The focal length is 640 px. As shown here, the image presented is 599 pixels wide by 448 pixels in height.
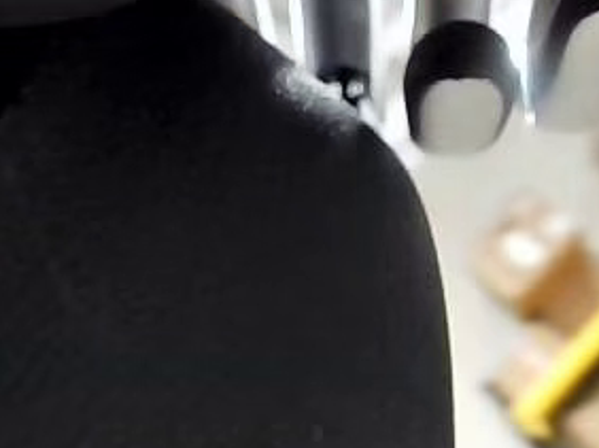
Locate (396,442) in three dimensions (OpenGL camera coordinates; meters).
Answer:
(0.012, -0.027, -0.083)

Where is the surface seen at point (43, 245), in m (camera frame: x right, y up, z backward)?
(-0.026, -0.002, -0.069)

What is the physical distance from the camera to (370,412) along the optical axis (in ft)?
0.268

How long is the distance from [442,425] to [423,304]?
1.6 centimetres

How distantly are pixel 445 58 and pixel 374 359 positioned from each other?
0.066m

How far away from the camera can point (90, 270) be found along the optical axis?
0.069m

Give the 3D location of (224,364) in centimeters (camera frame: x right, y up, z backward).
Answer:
(-0.8, -1.5, -7.2)

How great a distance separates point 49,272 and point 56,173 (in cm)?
1.1

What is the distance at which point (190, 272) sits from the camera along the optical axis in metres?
0.073

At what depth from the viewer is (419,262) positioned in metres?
0.094

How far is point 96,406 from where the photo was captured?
67mm

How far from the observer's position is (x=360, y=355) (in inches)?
3.21

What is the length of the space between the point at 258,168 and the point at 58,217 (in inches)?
0.95

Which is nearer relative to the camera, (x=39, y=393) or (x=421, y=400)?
(x=39, y=393)

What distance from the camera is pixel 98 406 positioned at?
6.6cm

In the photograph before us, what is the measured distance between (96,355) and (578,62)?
0.100m

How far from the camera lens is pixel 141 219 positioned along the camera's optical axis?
0.073m

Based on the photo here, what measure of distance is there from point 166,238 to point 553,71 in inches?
3.46

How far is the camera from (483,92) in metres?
0.123
